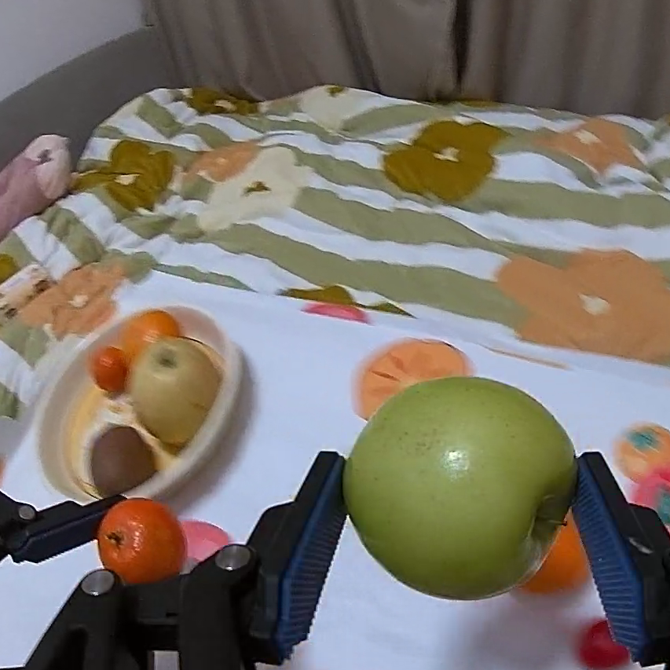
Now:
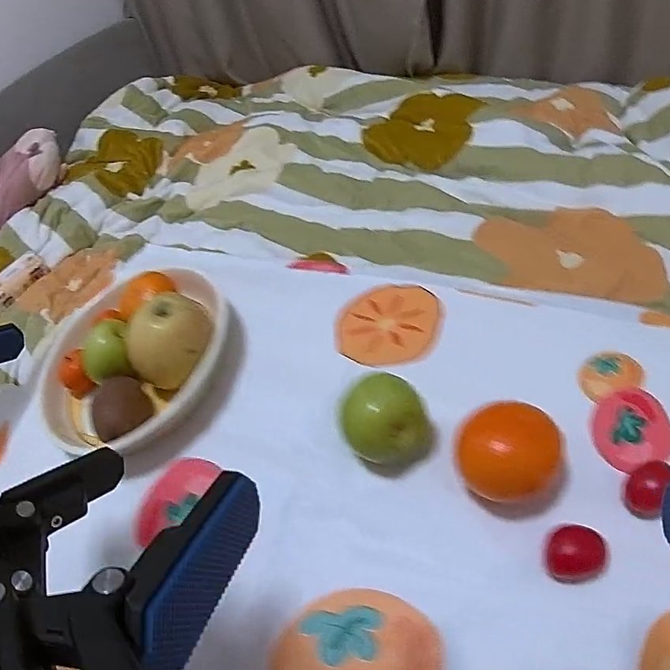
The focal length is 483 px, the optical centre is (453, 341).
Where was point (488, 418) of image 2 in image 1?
hidden
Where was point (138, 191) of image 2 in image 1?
[149, 206]
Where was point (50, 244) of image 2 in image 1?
[57, 255]
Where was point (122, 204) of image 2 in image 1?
[131, 219]
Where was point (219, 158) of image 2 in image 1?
[233, 177]
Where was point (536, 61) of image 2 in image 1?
[561, 90]
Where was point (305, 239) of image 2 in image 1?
[320, 269]
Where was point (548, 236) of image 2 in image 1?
[572, 279]
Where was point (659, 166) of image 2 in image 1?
out of view
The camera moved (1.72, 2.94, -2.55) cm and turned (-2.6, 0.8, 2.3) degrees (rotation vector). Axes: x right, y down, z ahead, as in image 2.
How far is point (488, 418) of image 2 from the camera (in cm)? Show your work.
In image 1: hidden, so can't triangulate
Estimated depth ~ 25.9 cm
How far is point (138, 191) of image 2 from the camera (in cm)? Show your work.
In image 1: (149, 206)
Lens distortion: too large to triangulate
Estimated depth ~ 92.1 cm
